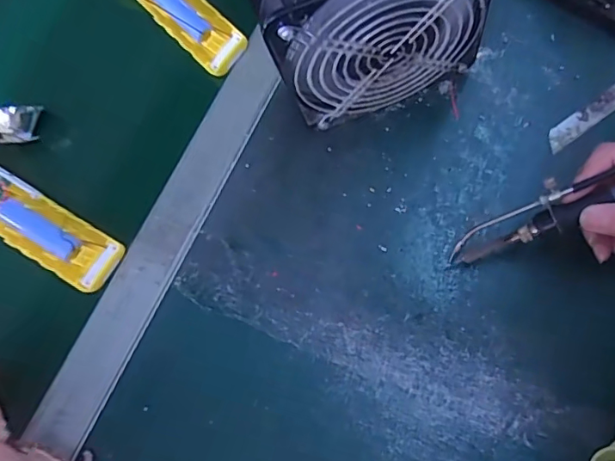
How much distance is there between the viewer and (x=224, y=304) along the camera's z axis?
1.274ft

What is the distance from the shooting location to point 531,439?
0.327 m

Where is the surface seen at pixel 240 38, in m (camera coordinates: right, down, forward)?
(-0.053, -0.161, 0.421)

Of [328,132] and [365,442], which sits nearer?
[365,442]

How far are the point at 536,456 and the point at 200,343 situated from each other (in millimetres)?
252

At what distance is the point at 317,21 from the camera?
27.5cm

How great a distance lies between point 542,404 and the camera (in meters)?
0.330

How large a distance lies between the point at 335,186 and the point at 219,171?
95 mm

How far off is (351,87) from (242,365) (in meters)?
0.216

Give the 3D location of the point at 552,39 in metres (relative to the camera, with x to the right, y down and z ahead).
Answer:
(0.210, -0.165, 0.386)

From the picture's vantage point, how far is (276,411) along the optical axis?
1.193 ft

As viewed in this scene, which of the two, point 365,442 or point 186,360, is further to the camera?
point 186,360

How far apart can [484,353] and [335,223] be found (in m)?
0.148

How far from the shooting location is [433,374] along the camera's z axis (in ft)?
1.148

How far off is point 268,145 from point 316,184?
5.1 cm

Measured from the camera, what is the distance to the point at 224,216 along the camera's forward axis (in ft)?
1.321

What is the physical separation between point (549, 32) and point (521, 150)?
11.3cm

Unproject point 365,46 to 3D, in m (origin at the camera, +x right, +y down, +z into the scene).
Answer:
(0.038, -0.117, 0.307)

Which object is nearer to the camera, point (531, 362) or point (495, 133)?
point (531, 362)

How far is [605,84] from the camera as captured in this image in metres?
0.371

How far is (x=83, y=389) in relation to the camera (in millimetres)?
393
